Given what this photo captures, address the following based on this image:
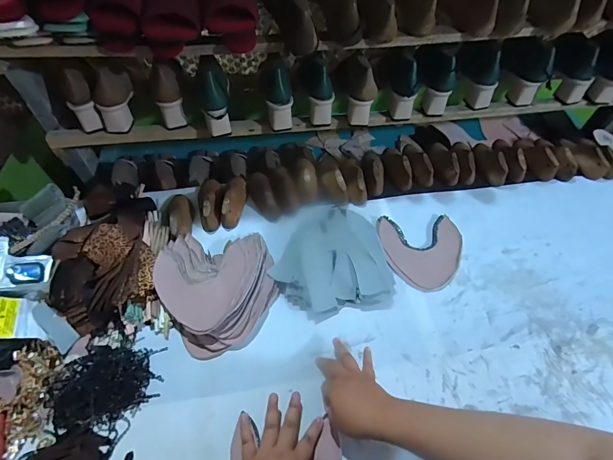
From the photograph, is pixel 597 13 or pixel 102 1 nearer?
pixel 102 1

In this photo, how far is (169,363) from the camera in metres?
0.617

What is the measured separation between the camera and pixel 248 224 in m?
0.798

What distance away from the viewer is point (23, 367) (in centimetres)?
57.7

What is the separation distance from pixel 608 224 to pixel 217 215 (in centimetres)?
90.0

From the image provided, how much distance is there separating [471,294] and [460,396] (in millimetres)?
197

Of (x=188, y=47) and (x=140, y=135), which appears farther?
(x=140, y=135)

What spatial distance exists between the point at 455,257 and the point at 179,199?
0.606m

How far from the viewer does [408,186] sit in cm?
83.4

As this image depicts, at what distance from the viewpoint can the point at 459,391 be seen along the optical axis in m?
0.597

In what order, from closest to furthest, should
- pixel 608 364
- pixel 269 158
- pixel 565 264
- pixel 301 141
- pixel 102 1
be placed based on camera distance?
pixel 102 1 → pixel 608 364 → pixel 565 264 → pixel 269 158 → pixel 301 141

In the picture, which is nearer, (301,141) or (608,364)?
(608,364)

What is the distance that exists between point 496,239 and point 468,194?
0.129 metres

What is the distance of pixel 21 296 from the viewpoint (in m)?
0.646

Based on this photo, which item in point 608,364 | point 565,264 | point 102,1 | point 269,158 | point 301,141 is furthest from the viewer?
point 301,141

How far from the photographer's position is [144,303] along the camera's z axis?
64.6cm

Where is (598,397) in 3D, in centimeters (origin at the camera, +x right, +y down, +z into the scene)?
(48.3, 27.7, 59.7)

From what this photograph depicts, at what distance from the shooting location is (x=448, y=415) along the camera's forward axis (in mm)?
442

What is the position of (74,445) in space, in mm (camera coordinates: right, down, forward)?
(-338, 314, 526)

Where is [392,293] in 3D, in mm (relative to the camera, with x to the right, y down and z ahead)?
(164, 121, 688)

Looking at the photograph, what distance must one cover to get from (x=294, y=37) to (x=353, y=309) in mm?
497

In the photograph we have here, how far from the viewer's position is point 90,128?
0.757 metres

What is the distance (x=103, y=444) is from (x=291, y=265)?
0.400m
